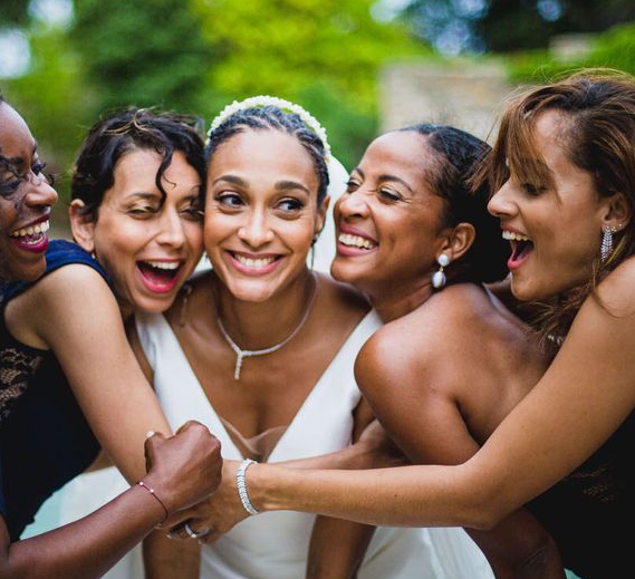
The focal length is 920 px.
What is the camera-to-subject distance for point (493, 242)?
11.2 feet

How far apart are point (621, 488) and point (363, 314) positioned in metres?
1.21

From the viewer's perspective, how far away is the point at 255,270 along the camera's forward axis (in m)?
3.29

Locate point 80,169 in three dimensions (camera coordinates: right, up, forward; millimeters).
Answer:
(-906, 461, 3494)

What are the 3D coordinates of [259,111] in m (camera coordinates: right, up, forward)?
(-0.22, 0.67, 3.45)

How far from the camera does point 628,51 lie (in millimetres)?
7985

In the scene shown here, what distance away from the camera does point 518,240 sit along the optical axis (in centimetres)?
286

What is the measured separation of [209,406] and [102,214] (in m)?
0.82

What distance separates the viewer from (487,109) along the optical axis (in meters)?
13.0

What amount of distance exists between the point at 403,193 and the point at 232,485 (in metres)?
1.18

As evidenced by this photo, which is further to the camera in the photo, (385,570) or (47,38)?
(47,38)

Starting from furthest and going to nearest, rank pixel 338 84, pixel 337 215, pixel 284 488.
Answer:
1. pixel 338 84
2. pixel 337 215
3. pixel 284 488

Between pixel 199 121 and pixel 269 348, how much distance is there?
96 cm

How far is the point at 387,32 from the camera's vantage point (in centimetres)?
1733

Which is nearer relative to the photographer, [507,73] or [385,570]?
[385,570]

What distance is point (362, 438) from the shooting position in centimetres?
329

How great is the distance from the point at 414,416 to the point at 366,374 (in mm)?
203

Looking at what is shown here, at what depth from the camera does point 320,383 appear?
3.45 meters

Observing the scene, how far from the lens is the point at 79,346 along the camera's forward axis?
2.95 m

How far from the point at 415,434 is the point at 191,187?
126 centimetres

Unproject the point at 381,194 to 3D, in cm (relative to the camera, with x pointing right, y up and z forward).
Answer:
(23, 34, 330)

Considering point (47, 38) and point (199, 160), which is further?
point (47, 38)

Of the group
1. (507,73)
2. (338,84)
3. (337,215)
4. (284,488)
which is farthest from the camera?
(338,84)
